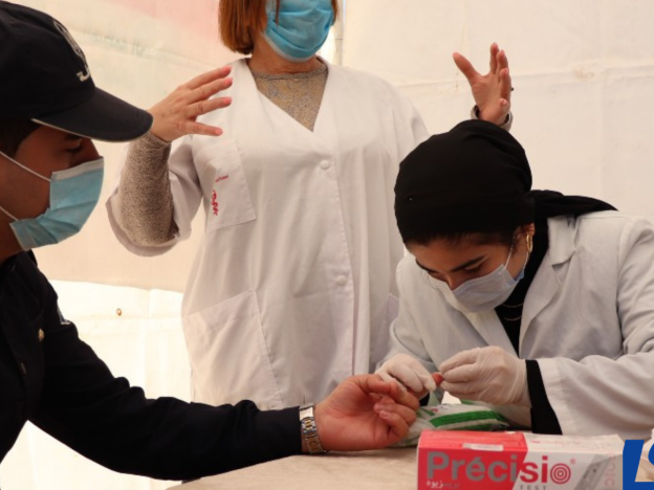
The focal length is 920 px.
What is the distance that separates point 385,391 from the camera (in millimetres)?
1612

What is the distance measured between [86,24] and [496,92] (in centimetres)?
118

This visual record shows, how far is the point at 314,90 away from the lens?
7.85ft

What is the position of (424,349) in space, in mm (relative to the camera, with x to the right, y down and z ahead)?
(206, 219, 1947)

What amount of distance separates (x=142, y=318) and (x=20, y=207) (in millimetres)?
1596

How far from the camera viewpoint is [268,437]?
5.36 feet

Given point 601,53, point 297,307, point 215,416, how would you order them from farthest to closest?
point 601,53 > point 297,307 > point 215,416

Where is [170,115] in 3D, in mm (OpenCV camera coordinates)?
(-344, -284, 2011)

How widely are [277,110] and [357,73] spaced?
299mm

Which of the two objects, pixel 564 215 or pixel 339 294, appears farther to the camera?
pixel 339 294

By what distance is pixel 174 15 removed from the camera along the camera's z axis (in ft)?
9.68

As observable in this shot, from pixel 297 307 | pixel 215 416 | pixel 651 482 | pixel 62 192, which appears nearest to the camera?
pixel 651 482

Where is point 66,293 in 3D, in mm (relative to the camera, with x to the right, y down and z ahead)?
(-743, 139, 2619)

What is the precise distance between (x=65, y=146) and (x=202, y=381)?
1.09m

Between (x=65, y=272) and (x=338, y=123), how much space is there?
0.89 metres

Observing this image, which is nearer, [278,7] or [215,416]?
[215,416]

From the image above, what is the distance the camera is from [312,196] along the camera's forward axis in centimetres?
225

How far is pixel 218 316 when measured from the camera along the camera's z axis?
88.9 inches

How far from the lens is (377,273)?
2.30 meters

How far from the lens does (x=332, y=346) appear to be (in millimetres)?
2284

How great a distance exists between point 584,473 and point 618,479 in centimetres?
4

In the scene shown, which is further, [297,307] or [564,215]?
[297,307]

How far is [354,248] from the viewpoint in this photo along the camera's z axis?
90.4 inches
